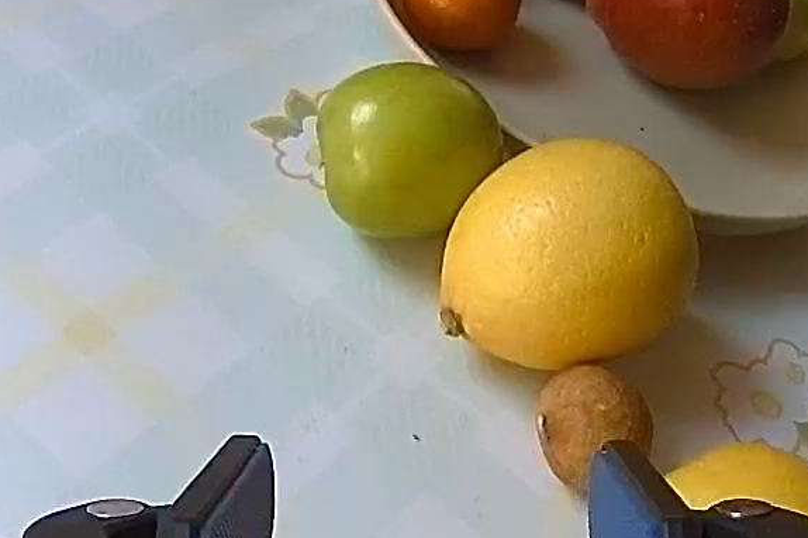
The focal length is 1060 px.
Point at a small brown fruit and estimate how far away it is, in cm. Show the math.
Location: (590, 406)
Edges: (542, 447), (640, 392)
Span in the image = √((640 − 542)² + (447 − 392)²) = 112 px
Actual span ≈ 2.6 cm
Distance = focal length × actual span / span in the image = 1060 × 2.6 / 112 = 24.6 cm
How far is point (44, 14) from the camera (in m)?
0.307
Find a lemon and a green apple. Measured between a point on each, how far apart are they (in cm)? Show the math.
Lemon: at (575, 247), depth ≈ 23.4 cm
Green apple: at (411, 133), depth ≈ 25.6 cm
Difference across the image ≈ 4.5 cm
Depth difference = 25.6 − 23.4 = 2.2 cm
Distance = √(difference across the image² + depth difference²) = √(4.5² + 2.2²) = 5.0 cm
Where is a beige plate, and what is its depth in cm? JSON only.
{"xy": [770, 152], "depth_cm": 35.3}
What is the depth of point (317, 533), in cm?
21.9
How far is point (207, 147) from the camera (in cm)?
28.8
